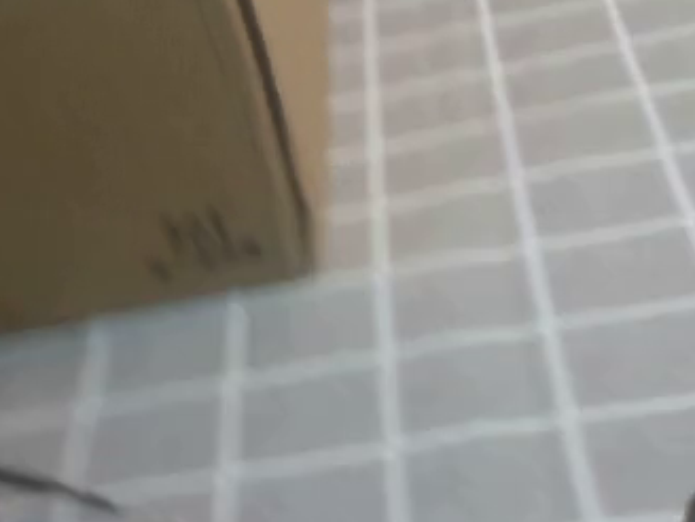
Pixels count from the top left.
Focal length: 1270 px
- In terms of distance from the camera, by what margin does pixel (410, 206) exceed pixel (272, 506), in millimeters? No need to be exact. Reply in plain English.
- The range offset of pixel (410, 206) beyond pixel (272, 506) is 99 millimeters.
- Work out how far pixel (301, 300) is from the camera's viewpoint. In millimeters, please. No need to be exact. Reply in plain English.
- Pixel (301, 300) is at a depth of 411 millimeters.
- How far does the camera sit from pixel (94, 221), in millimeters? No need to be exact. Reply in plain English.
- The camera is separated from pixel (94, 221) by 400 millimeters.
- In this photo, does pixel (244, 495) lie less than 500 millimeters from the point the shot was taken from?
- Yes.
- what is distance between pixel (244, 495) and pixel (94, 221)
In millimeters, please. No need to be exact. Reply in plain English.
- The 3D distance between pixel (244, 495) and pixel (94, 221) comes to 107 millimeters.
